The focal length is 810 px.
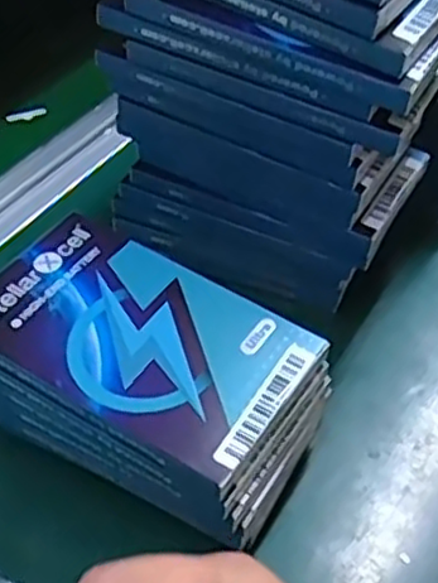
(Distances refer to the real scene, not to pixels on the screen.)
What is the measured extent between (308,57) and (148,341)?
0.431 ft

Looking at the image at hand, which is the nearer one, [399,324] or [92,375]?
[92,375]

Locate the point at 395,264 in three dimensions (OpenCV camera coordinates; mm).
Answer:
(104, -16, 469)

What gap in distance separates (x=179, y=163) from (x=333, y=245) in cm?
8.8

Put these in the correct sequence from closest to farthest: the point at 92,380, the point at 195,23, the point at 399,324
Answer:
the point at 92,380
the point at 195,23
the point at 399,324

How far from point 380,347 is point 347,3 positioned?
18.4 cm

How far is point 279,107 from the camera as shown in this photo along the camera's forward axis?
0.357 metres

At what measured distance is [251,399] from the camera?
12.09 inches

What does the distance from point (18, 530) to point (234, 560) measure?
145 millimetres

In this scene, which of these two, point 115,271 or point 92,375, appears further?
point 115,271

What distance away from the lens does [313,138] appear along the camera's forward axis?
1.173 feet

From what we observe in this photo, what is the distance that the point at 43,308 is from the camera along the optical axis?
0.337 metres

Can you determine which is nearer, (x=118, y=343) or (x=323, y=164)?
(x=118, y=343)

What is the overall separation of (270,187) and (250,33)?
0.262ft

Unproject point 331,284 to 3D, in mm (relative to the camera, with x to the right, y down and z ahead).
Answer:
(59, -4, 422)

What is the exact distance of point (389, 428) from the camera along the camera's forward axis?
1.289 feet

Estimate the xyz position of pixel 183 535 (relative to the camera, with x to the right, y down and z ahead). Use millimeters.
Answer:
(-15, 103, 343)

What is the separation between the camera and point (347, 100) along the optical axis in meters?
0.337

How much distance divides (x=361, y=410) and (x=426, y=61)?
0.169m

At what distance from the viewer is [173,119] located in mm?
394

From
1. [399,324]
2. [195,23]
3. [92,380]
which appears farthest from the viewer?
[399,324]

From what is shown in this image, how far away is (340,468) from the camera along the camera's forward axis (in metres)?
0.376

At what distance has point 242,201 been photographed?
408 millimetres
